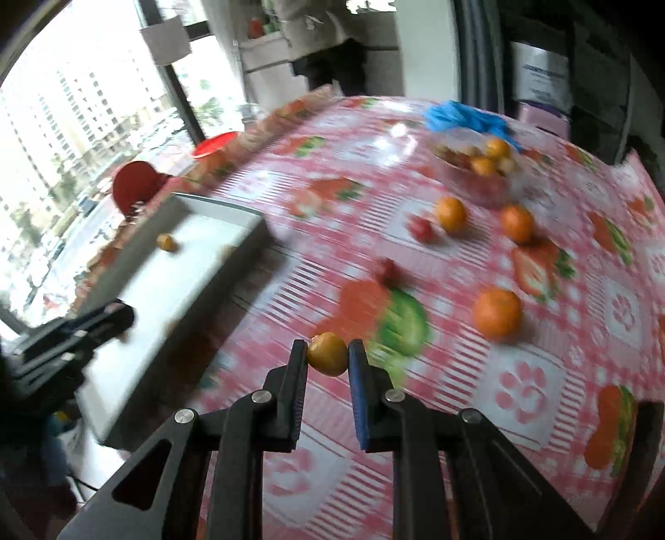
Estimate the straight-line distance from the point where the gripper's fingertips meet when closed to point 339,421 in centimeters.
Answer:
6.2

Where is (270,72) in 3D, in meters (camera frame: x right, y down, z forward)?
(-0.372, -1.413, 1.238)

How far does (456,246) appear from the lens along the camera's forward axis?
21.4 cm

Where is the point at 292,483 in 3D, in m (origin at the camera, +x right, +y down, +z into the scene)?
(-0.023, 0.135, 0.133)

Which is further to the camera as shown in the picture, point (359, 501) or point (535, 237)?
point (535, 237)

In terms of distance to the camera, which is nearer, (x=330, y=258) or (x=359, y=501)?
(x=359, y=501)

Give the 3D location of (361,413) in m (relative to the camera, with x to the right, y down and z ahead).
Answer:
(0.011, 0.041, 0.073)

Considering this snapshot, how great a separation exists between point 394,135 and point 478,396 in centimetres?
39.8

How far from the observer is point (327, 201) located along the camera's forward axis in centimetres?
28.8

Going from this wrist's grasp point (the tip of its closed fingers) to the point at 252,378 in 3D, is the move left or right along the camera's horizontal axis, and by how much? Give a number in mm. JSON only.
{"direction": "left", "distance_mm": 59}

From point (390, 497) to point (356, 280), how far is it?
0.564ft

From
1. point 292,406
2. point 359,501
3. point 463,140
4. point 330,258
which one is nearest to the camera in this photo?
point 292,406

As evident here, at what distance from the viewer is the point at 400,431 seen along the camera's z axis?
0.207ft

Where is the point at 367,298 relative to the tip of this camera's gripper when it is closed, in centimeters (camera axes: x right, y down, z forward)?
(3.2, -2.4, 7.5)

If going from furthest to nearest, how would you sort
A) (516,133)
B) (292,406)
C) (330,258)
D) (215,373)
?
(516,133) → (330,258) → (215,373) → (292,406)

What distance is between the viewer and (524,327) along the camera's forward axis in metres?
0.16

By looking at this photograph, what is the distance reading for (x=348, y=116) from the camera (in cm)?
45.4

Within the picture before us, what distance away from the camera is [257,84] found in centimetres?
136.0

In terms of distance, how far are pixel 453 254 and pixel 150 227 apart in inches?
15.78

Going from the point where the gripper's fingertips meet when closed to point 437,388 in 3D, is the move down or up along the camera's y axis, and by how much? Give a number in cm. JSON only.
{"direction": "down", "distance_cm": 3.4}

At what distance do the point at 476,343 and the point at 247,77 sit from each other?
6.654ft

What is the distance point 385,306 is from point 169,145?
224.4 centimetres

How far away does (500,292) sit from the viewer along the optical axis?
0.15 meters

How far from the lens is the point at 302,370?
9.5 centimetres

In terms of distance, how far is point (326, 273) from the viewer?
0.746 feet

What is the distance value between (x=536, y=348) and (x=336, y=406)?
0.16 meters
